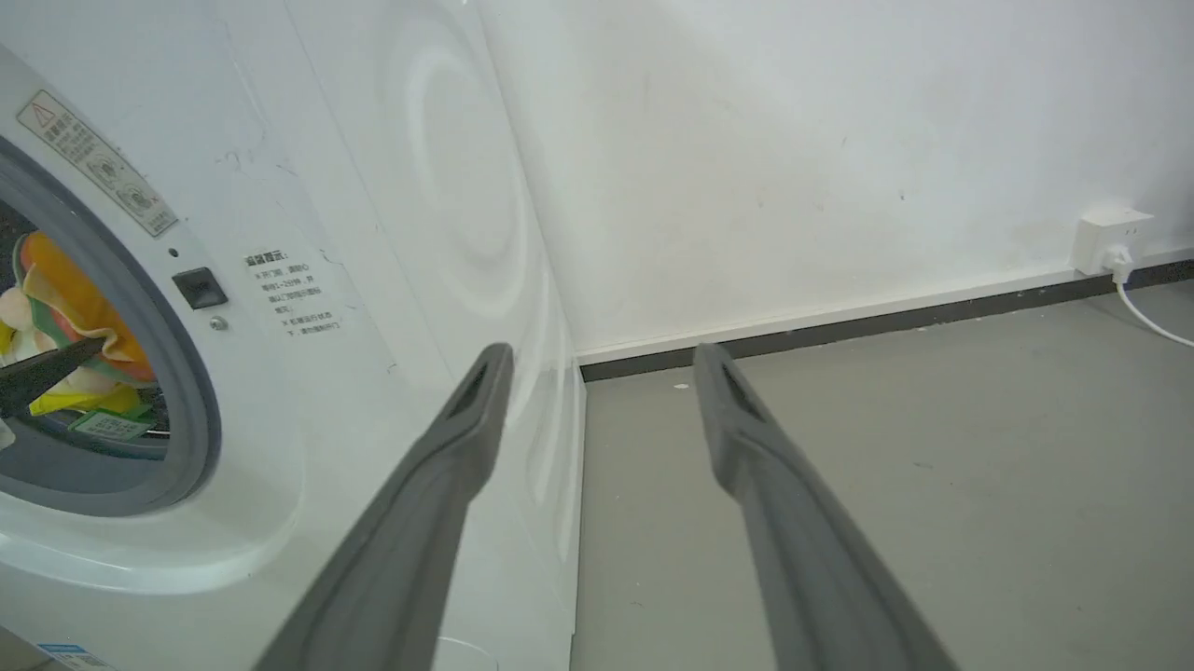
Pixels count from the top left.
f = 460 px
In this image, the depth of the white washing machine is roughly 21.2 centimeters.
